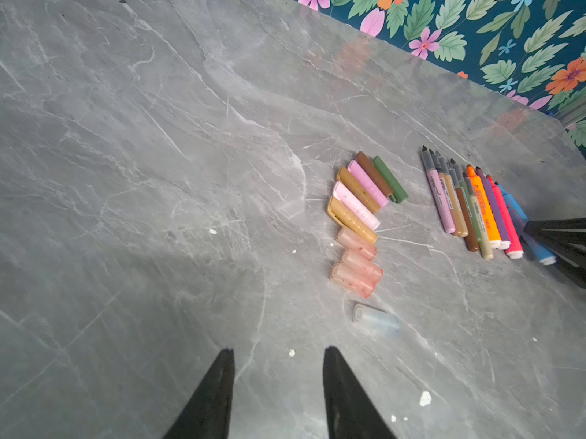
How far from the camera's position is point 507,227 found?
13.10 inches

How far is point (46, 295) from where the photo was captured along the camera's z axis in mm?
140

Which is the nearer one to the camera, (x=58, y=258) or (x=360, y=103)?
(x=58, y=258)

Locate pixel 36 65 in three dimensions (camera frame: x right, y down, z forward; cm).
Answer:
(-21.4, -12.0, 19.5)

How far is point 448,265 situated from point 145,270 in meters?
0.30

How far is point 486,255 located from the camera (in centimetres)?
30.4

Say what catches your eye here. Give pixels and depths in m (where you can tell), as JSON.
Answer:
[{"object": "clear bluish cap", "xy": [377, 321]}, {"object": "blue pen", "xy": [514, 209], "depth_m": 0.366}]

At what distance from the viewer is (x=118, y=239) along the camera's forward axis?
16.6cm

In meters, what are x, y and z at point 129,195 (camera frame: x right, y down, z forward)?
(-0.125, -0.017, 0.182)

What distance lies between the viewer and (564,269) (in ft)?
1.08

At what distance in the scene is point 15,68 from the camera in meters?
0.19

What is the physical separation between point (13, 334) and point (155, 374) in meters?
0.08

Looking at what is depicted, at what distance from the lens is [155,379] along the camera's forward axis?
5.65 inches

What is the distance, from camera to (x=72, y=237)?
157mm

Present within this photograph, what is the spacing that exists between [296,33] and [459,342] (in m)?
0.42

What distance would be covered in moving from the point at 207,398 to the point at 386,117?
381 millimetres

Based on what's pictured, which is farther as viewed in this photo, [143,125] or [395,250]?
[395,250]

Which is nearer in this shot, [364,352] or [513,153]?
[364,352]
